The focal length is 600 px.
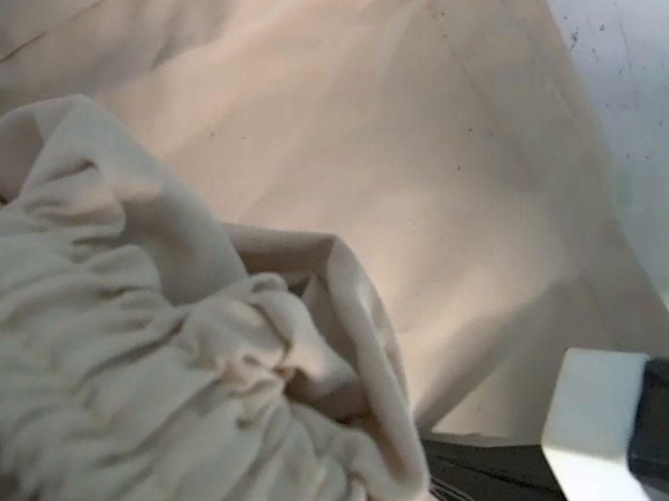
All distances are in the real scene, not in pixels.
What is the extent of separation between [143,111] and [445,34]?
12.6cm

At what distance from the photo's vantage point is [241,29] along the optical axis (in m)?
0.20

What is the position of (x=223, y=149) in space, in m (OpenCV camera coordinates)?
(-0.042, -0.035, 0.214)

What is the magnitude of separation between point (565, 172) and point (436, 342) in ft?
0.31

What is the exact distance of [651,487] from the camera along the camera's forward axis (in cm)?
15.3

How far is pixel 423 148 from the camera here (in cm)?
24.5

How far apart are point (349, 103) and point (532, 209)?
9.6 centimetres

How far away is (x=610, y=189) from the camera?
296 mm

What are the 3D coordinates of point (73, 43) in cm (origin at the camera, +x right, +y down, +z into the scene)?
(-8.6, -6.3, 18.5)

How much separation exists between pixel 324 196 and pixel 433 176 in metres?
0.05

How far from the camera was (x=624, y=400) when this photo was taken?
0.16 meters

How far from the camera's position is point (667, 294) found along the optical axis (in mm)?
335

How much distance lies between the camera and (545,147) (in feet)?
0.89

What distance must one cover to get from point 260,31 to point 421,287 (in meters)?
0.12

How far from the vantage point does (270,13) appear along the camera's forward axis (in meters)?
0.20

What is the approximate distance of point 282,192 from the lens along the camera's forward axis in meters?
0.23

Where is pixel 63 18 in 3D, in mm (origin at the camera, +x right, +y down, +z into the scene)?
(-89, -70, 182)

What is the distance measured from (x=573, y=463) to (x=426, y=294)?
3.95 inches
